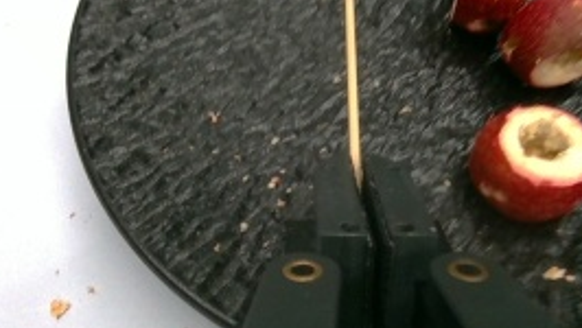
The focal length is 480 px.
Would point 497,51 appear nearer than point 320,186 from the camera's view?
No

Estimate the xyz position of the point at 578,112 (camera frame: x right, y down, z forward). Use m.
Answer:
(0.091, -0.016, 0.145)

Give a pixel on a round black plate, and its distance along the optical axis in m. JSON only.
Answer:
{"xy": [173, 125], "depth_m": 0.136}

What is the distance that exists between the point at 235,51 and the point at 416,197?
0.090 meters

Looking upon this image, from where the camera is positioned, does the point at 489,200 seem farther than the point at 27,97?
No

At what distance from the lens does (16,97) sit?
6.27 inches

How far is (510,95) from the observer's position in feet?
0.492

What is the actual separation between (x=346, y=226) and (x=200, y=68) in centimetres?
8.7

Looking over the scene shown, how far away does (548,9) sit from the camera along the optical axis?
0.133 m

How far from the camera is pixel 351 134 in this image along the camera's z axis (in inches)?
5.51

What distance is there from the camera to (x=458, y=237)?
12.5 cm

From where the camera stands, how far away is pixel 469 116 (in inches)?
5.76

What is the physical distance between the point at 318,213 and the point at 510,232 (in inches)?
2.73

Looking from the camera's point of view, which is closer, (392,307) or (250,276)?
(392,307)

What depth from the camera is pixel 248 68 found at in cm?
15.1

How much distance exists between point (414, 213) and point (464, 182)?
0.061 meters

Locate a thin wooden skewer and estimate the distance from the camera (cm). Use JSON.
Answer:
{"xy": [348, 27], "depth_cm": 16.0}

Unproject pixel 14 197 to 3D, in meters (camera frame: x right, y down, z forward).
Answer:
(-0.082, 0.010, 0.143)

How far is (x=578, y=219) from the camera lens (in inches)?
4.97
